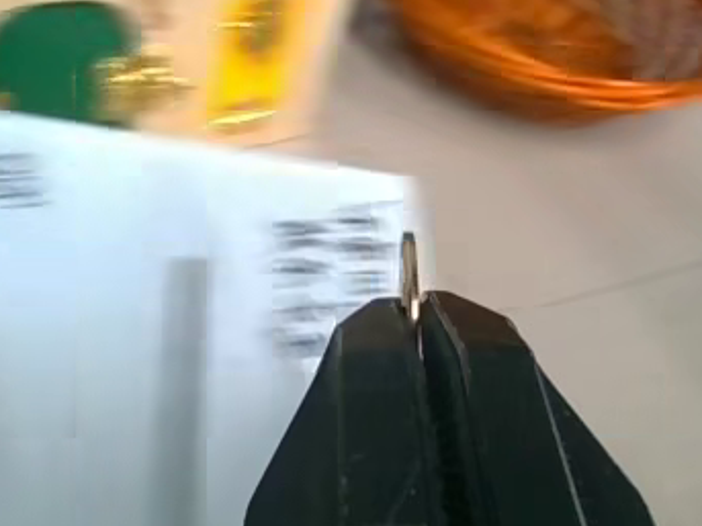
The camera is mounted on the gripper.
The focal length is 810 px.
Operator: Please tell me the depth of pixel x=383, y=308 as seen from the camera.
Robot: 91 mm
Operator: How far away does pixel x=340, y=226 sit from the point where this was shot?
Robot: 187 mm
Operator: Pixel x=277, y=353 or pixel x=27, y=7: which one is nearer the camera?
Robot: pixel x=277, y=353
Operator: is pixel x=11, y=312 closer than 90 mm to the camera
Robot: no
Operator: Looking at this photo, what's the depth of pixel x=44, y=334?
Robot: 150 mm
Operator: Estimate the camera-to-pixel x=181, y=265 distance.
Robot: 169 mm
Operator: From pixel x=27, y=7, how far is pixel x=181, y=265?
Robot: 195 mm
